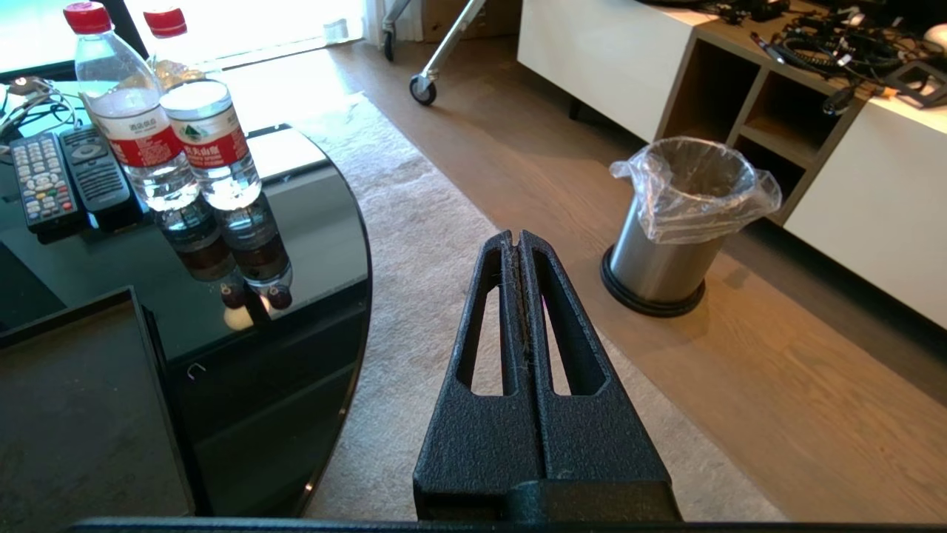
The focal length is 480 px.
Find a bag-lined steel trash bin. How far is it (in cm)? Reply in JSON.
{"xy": [666, 234], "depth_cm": 78.9}
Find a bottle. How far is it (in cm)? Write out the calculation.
Position in the image: (120, 87)
Edge pixels: (93, 118), (161, 92)
Apparent size = sqrt((161 - 93)^2 + (118 - 92)^2) = 73 px
Actual size ≈ 6.7 cm
Depth = focal length * actual size / apparent size = 480 * 6.7 / 73 = 44.1 cm
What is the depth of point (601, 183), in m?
1.349
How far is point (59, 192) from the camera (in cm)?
54.3
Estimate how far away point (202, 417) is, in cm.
38.0
